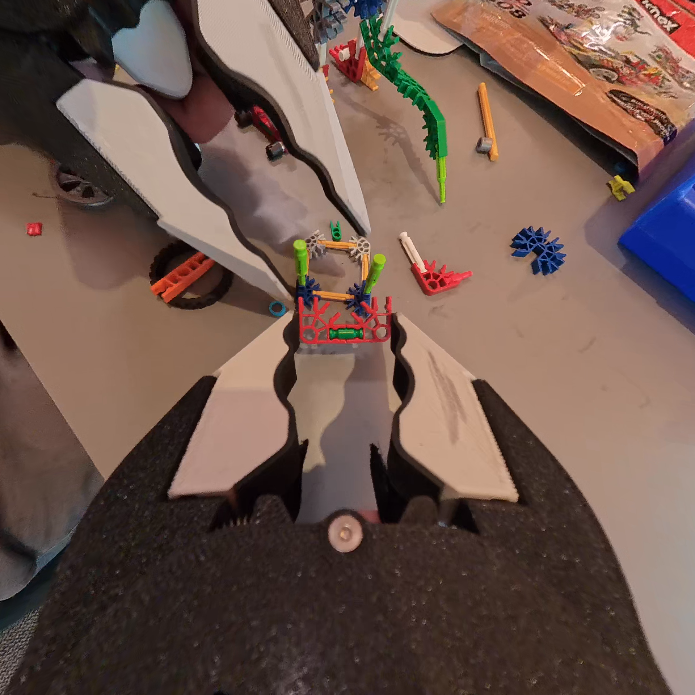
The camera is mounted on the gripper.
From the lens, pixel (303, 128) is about 0.115 m away.
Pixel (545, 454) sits 0.070 m from the camera.
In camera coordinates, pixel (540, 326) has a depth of 0.195 m.
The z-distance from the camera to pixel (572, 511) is 0.059 m.
